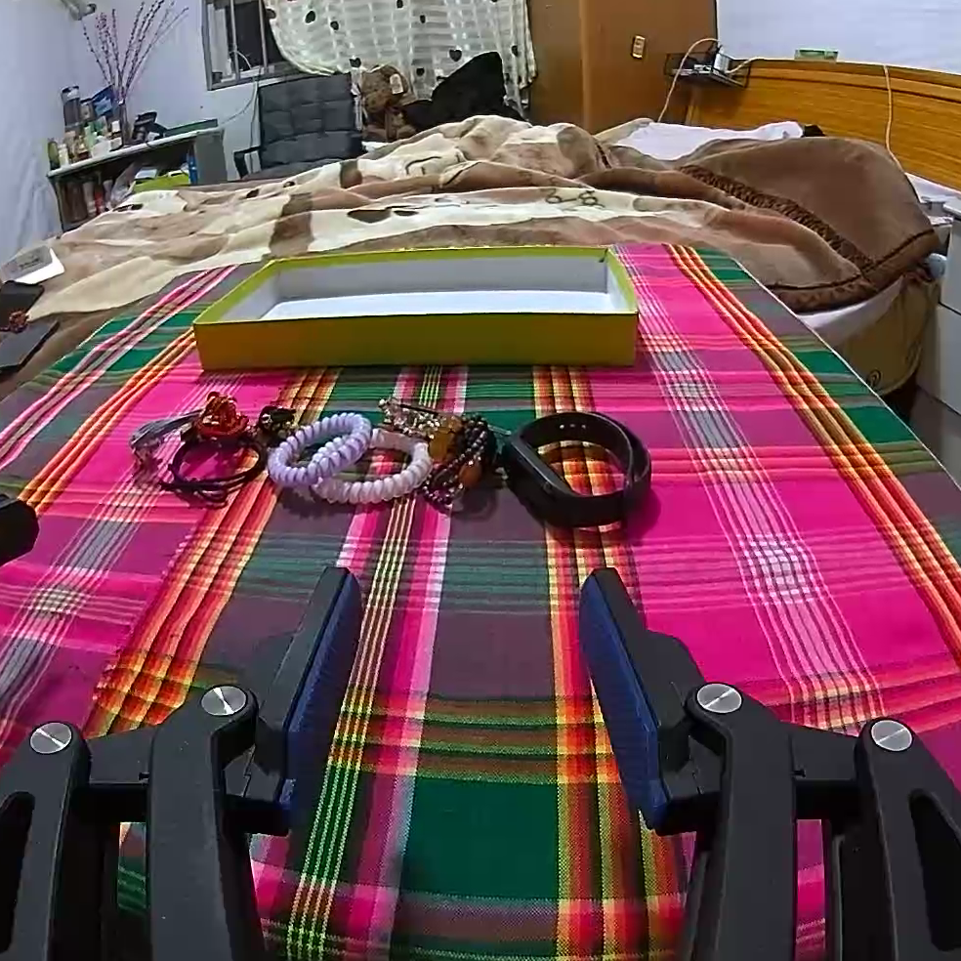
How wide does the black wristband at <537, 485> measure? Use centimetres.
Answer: 6.0cm
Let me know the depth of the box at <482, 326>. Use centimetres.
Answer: 34.1cm
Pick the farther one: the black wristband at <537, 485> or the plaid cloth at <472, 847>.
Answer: the black wristband
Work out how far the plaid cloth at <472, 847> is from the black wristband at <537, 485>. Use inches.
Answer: 5.4in
